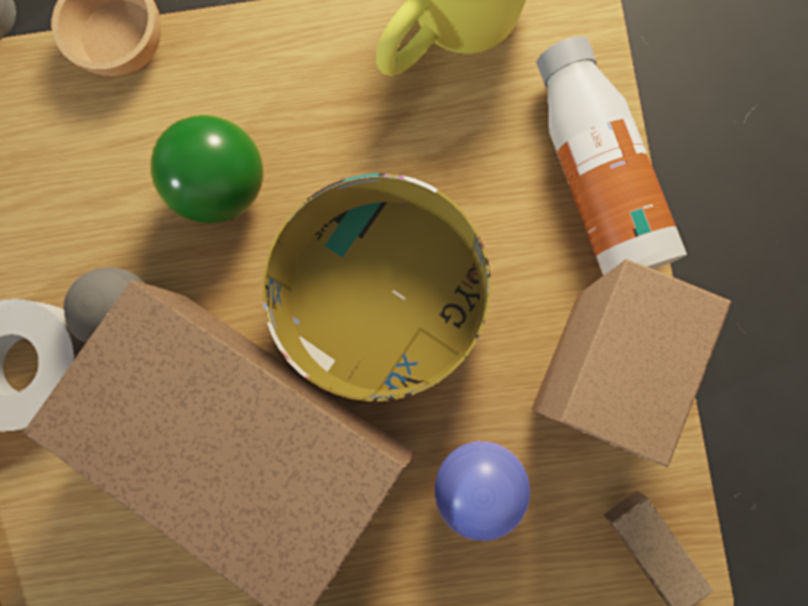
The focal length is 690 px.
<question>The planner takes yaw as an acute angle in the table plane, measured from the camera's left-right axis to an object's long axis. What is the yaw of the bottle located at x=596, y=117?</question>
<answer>Around 72°</answer>
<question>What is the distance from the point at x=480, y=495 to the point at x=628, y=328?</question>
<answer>Around 113 millimetres</answer>
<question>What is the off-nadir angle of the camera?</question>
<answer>Around 8°</answer>
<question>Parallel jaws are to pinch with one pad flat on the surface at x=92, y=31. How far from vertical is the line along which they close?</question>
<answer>Around 0°</answer>
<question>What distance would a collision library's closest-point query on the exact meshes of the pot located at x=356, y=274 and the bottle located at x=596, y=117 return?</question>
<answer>Around 57 millimetres</answer>
